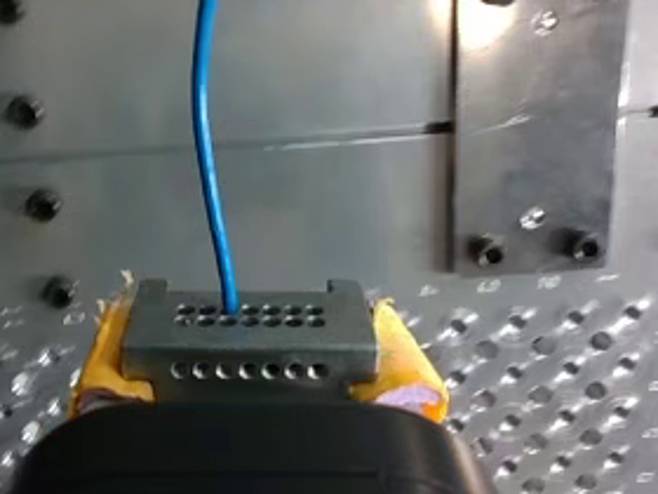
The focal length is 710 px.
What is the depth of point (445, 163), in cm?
22.4
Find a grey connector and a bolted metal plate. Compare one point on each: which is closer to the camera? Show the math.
Grey connector: pixel (250, 323), depth: about 12.1 cm
Bolted metal plate: pixel (534, 107), depth: about 21.5 cm
Compare the depths: 12.1 < 21.5
Closer: grey connector
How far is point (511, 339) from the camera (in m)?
0.247
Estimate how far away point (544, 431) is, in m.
0.260
